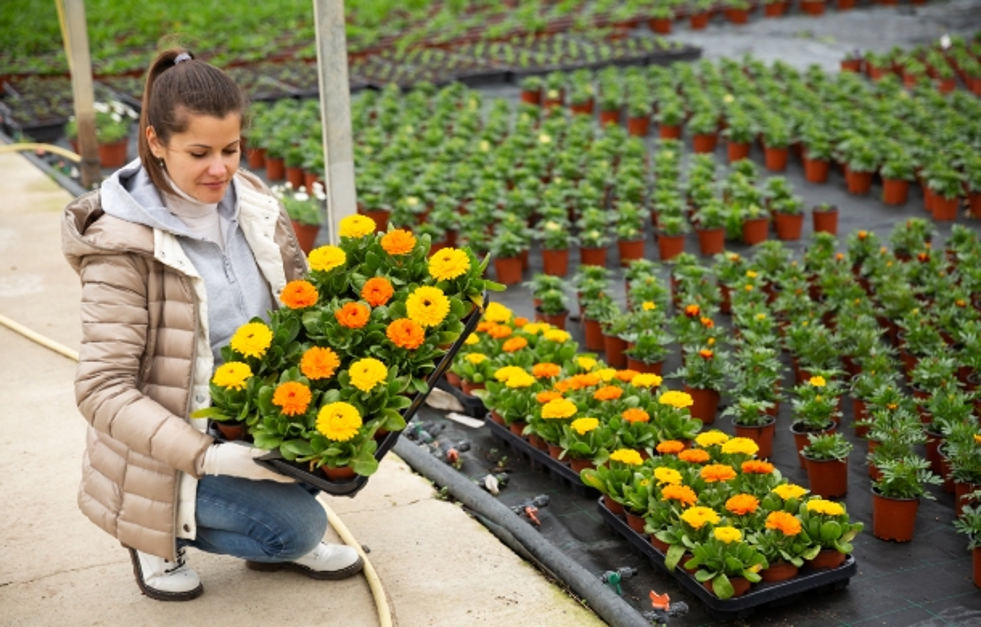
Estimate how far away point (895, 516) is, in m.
3.910
